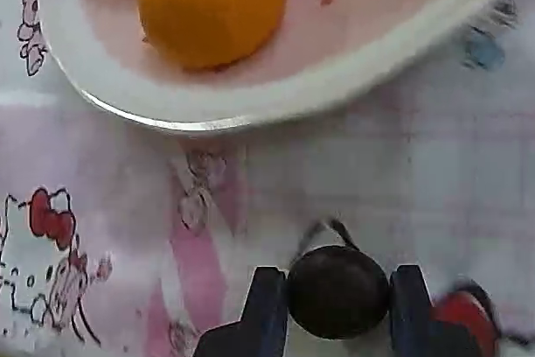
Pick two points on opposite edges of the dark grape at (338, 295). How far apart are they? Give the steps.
Physical span ≈ 2.2 cm
Edges: (335, 244), (342, 339)
Span in pixels = √((342 - 335)² + (339 - 244)²) = 95 px
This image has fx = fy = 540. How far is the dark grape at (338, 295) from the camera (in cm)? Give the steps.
Depth = focal length · physical span / span in pixels = 540 · 2.2 / 95 = 12.5 cm
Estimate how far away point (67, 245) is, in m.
0.182
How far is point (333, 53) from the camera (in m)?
0.142
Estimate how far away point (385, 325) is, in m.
0.131
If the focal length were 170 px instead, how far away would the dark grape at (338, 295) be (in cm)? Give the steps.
Depth = focal length · physical span / span in pixels = 170 · 2.2 / 95 = 3.9 cm
